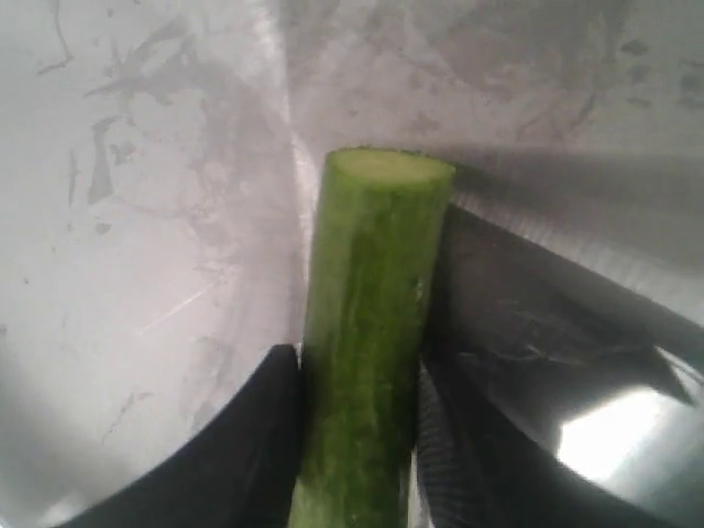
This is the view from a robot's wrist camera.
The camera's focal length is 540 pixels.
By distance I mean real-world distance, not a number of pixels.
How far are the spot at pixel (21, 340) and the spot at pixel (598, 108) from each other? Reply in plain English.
About 158 mm apart.
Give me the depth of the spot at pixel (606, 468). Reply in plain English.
It's roughly 113 mm from the lens.
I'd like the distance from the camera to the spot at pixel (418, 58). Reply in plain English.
Somewhere near 115 mm.
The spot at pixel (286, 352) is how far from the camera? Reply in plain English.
Close to 110 mm.
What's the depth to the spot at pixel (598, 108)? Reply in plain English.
Roughly 106 mm from the viewpoint.
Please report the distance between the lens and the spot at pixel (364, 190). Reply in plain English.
It's about 93 mm away.
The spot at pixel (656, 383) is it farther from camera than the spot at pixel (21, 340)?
No.
